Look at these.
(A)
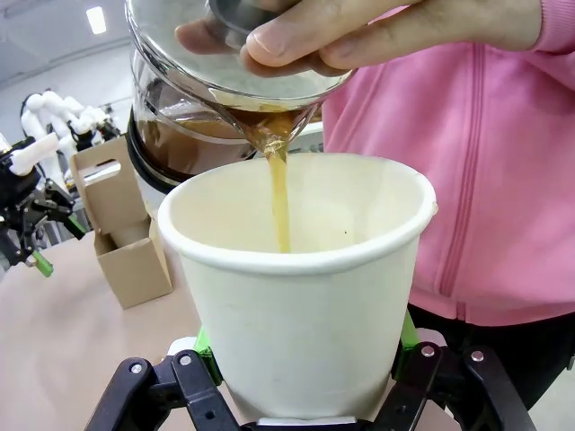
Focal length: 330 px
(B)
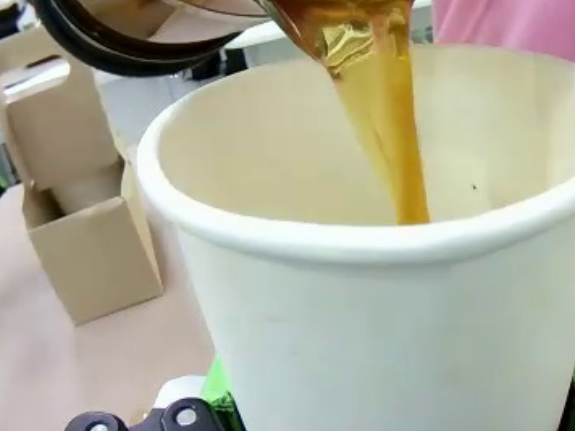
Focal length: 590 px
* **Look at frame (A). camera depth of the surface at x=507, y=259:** 8 inches
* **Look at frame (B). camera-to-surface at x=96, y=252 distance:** 17 inches
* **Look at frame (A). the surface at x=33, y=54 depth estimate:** 146 inches
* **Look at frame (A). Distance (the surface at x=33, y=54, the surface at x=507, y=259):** 248 inches
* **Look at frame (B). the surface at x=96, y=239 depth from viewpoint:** 17 inches
